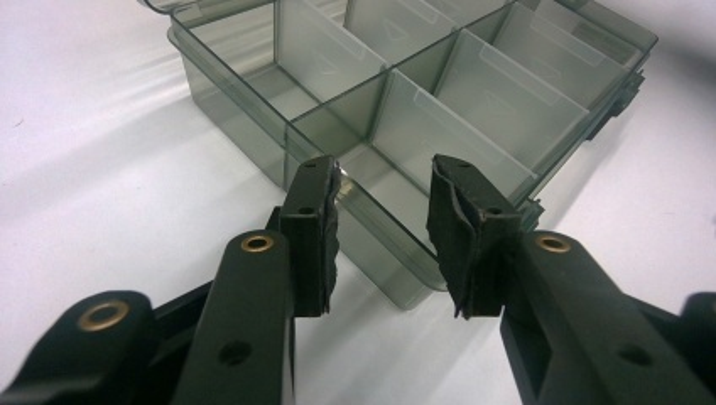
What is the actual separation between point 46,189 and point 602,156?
252 mm

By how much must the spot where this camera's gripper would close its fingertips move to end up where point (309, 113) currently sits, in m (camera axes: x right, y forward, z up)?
(-0.020, 0.008, 0.023)

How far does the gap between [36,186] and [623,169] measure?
0.264 m

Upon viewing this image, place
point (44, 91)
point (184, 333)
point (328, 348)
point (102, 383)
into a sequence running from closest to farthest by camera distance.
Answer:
point (102, 383) → point (184, 333) → point (328, 348) → point (44, 91)

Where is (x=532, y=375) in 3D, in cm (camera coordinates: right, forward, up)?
(3.1, 6.4, -3.0)

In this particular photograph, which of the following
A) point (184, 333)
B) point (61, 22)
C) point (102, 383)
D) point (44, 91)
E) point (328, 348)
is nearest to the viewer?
point (102, 383)

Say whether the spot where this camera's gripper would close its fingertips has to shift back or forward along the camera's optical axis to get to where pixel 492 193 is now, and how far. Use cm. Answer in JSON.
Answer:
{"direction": "back", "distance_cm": 2.5}

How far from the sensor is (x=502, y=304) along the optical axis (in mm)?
80

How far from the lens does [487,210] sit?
0.077 meters

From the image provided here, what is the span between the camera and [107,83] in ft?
0.520

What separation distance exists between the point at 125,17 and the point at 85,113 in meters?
0.069

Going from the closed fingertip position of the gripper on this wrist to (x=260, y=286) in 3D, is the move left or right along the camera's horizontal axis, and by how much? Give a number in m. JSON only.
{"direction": "left", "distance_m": 0.021}

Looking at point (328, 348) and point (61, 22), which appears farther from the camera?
point (61, 22)

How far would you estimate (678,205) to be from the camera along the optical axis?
18.8 cm

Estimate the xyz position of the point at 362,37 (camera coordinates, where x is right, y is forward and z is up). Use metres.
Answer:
(0.002, 0.196, 0.089)

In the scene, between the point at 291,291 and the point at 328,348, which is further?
the point at 328,348

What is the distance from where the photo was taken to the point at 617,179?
19.0cm

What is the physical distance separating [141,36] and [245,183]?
0.338ft

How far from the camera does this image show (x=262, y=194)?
5.63 inches

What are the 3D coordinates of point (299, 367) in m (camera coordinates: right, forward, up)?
(-0.018, 0.112, -0.050)

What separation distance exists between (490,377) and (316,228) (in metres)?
0.088

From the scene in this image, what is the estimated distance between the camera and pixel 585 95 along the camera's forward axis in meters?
0.181

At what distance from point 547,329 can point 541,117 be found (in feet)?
0.399

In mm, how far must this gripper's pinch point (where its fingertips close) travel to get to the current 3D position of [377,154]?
58

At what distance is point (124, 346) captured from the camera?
5.0 centimetres

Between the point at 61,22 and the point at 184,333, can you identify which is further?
the point at 61,22

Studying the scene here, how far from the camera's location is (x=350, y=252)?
0.131 m
